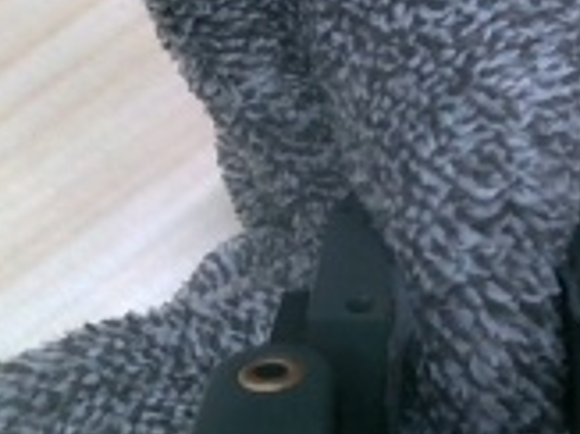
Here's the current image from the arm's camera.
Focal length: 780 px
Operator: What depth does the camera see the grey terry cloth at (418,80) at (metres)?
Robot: The range from the camera to the grey terry cloth at (418,80) is 0.087 m.
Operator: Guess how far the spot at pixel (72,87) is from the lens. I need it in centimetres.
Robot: The spot at pixel (72,87) has a depth from the camera of 20.4 cm.
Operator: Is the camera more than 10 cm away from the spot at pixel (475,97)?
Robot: No
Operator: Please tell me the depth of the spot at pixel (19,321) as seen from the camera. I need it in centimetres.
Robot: The camera is separated from the spot at pixel (19,321) by 18.5 cm.
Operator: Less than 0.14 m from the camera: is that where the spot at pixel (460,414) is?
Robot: Yes
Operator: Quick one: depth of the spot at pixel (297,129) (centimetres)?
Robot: The distance between the lens and the spot at pixel (297,129) is 11.6 cm.
